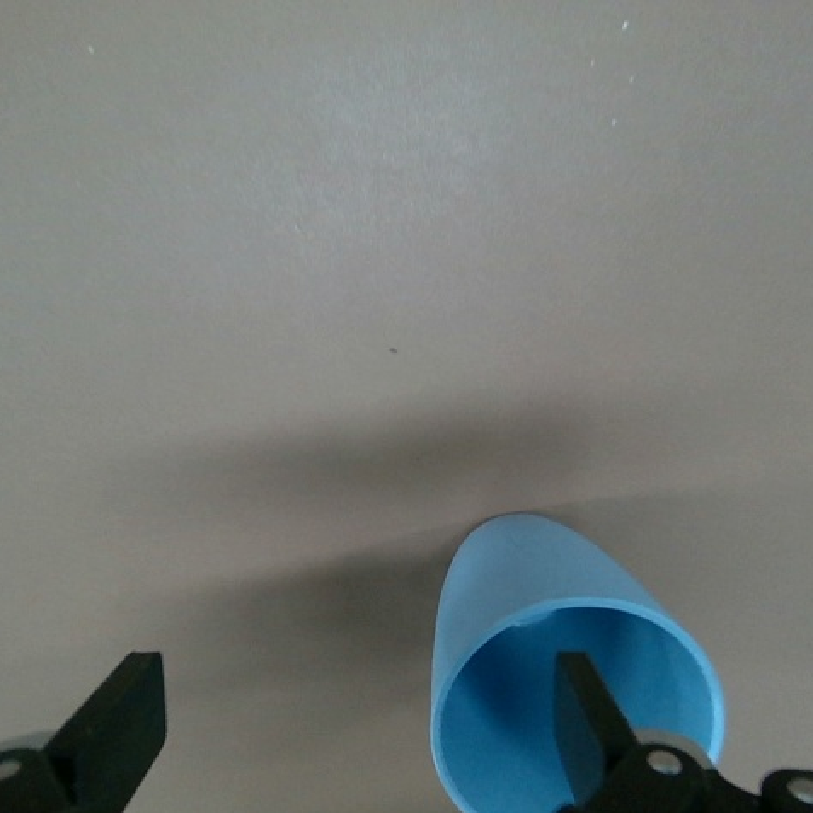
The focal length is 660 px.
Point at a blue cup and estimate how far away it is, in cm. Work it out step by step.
Pixel: (530, 592)
Edge pixels: (432, 697), (669, 616)
Apparent span = sqrt((669 - 432)^2 + (697 - 616)^2) = 250 px
Physical span ≈ 6.6 cm
Depth = focal length * physical span / apparent span = 660 * 6.6 / 250 = 17.4 cm
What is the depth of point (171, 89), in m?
0.232
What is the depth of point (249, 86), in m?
0.232
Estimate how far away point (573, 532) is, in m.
0.252
